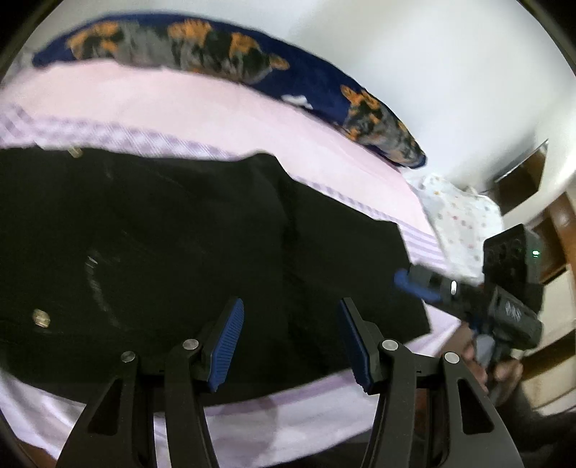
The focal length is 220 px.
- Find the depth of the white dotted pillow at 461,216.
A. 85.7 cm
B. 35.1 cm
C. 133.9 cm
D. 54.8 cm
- A. 85.7 cm
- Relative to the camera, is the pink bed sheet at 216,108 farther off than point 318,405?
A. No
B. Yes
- B. Yes
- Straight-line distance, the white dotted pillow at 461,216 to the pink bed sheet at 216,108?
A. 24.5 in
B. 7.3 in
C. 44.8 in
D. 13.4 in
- C. 44.8 in
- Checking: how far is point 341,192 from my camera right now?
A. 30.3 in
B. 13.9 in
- B. 13.9 in
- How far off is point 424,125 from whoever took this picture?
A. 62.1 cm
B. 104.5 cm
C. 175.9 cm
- A. 62.1 cm
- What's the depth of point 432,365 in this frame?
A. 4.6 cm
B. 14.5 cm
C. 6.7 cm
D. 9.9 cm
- C. 6.7 cm
